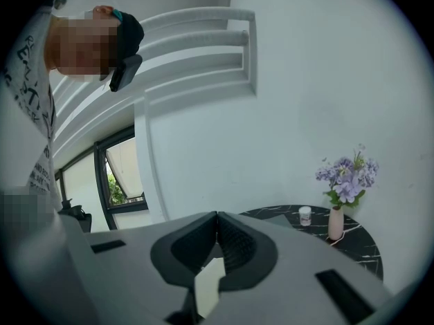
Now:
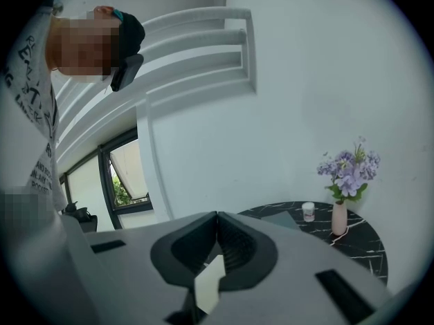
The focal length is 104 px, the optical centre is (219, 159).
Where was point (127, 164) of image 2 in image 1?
[122, 162]
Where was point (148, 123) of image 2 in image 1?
[146, 121]
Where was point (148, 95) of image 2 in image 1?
[147, 93]
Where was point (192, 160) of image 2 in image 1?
[189, 161]
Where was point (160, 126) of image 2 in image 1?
[158, 125]
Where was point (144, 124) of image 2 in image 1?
[141, 123]
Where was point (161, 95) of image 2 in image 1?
[160, 93]
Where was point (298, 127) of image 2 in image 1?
[297, 131]
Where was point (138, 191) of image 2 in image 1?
[133, 190]
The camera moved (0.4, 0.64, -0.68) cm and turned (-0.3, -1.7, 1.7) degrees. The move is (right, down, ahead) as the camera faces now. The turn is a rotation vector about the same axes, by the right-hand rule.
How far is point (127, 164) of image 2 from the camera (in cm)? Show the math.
Match in image 1: (122, 162)
Lens distortion: too large to triangulate
Depth ≈ 114.5 cm
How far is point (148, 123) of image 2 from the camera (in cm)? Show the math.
Match in image 1: (146, 121)
Lens distortion: too large to triangulate
Depth ≈ 72.4 cm
